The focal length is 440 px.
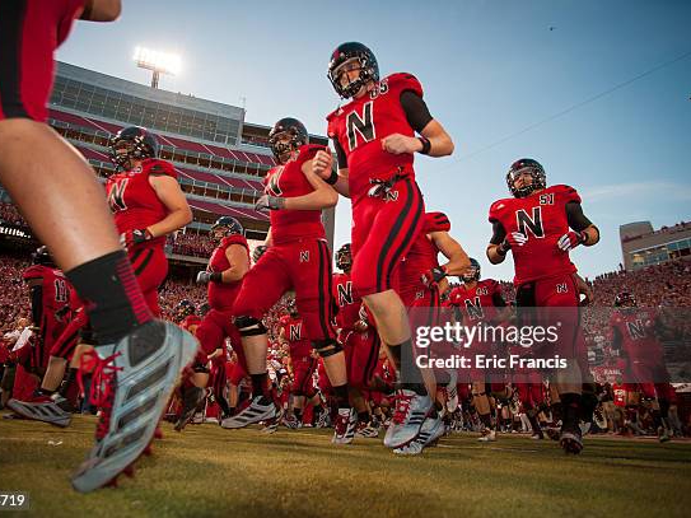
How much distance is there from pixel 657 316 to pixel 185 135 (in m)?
50.9

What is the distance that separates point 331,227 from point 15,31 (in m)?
53.8

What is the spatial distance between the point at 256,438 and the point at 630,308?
771 cm

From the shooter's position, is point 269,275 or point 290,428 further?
point 290,428

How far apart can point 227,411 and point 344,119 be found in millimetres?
6211

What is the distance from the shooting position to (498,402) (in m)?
9.67

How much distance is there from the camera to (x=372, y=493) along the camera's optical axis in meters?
1.51

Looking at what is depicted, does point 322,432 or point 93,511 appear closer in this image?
point 93,511

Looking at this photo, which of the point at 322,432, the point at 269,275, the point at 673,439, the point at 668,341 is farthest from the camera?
the point at 668,341

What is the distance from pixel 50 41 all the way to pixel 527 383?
24.3ft

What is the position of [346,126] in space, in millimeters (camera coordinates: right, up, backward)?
(8, 1024, -3424)

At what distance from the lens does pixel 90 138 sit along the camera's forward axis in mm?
44490

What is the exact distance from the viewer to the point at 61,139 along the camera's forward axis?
4.26 ft

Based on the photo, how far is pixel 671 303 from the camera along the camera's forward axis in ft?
92.5

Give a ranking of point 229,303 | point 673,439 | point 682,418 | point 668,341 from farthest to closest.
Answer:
1. point 668,341
2. point 682,418
3. point 673,439
4. point 229,303

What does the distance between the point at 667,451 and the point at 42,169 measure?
5.72 metres

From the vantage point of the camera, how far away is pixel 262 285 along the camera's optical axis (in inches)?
165

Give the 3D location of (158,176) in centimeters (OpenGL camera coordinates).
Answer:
(-163, 72, -379)

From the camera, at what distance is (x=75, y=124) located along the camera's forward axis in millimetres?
44070

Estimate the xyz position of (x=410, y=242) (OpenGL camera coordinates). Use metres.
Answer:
(0.43, 0.11, -2.95)

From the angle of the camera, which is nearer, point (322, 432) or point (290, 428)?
point (322, 432)

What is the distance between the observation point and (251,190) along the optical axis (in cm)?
5010

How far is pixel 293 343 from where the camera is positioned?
8.16 m
